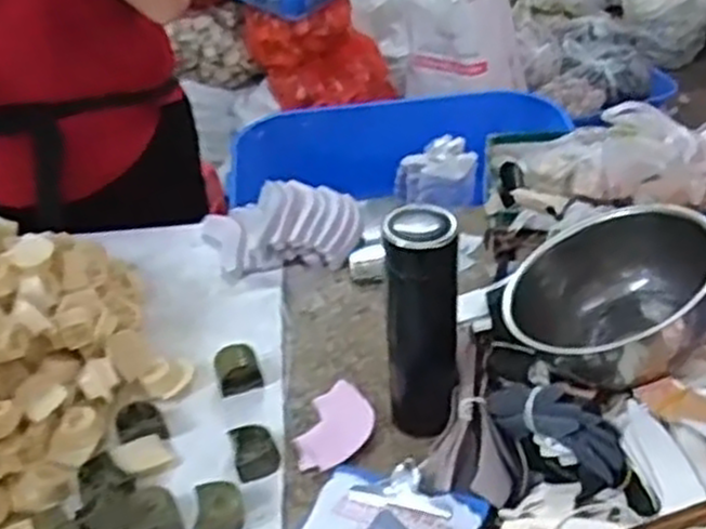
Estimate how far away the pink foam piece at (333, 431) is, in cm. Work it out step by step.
Edges: (298, 466), (372, 407)
Physical span ≈ 9.1 cm
Span in the image = √((372 − 298)² + (466 − 407)²) = 95 px
Focal length ≈ 810 px
Distance from the camera = focal length × physical span ÷ span in the image = 810 × 9.1 ÷ 95 = 77.6 cm
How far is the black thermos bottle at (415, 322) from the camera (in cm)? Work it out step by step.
Edges: (420, 205), (419, 437)
Physical span ≈ 20.5 cm
Span in the image = √((420 − 419)² + (437 − 205)²) = 232 px
Distance from the camera = focal length × physical span ÷ span in the image = 810 × 20.5 ÷ 232 = 71.6 cm
